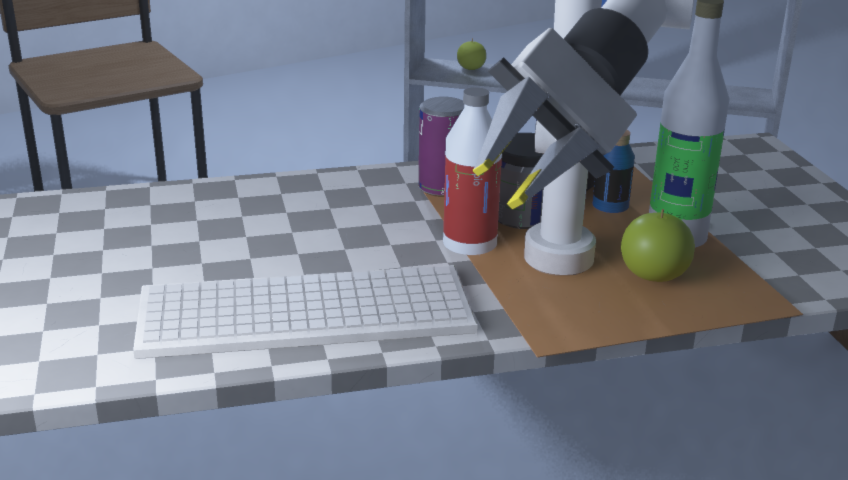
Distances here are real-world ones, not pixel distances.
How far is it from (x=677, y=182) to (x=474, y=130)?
10.18 inches

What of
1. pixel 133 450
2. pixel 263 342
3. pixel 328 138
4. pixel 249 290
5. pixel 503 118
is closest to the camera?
pixel 503 118

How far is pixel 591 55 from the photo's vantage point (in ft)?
2.746

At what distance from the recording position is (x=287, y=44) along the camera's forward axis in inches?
173.88

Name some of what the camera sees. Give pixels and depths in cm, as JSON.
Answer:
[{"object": "keyboard", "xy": [301, 311], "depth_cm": 115.1}]

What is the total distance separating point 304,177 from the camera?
58.87 inches

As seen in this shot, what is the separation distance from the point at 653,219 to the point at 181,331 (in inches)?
21.29

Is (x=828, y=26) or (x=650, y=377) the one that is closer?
(x=650, y=377)

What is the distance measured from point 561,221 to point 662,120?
0.592ft

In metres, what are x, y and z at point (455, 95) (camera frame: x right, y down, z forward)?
(0.123, -0.562, 4.162)

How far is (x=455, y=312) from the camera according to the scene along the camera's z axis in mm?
1155

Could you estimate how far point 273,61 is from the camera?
173.79 inches

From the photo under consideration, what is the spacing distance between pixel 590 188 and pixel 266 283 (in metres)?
0.495

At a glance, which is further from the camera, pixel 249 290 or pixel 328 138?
pixel 328 138

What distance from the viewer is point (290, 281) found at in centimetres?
120.7

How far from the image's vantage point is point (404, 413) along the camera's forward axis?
2374 millimetres

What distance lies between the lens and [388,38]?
4.668 metres

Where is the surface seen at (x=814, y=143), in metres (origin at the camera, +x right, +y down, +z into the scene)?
(1.386, -0.342, 3.795)
